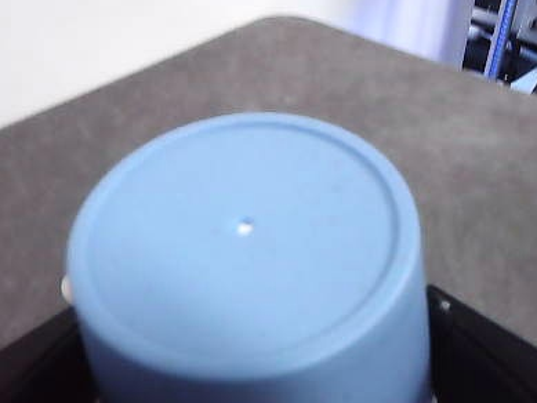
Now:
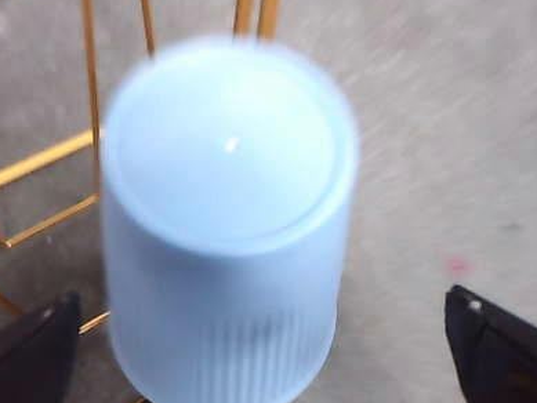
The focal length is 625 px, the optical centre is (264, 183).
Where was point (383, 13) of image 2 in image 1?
hidden
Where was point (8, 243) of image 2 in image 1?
out of view
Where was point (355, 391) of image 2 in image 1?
out of view
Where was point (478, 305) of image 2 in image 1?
on the gripper
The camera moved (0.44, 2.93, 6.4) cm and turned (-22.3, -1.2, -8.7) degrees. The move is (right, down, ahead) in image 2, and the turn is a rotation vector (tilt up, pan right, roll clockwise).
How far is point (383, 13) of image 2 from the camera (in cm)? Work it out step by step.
Match in image 1: hidden, so can't triangulate
Estimated depth ≈ 37.4 cm
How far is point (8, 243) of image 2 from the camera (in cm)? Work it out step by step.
Match in image 1: out of view, so can't triangulate
Estimated depth ≈ 28.0 cm
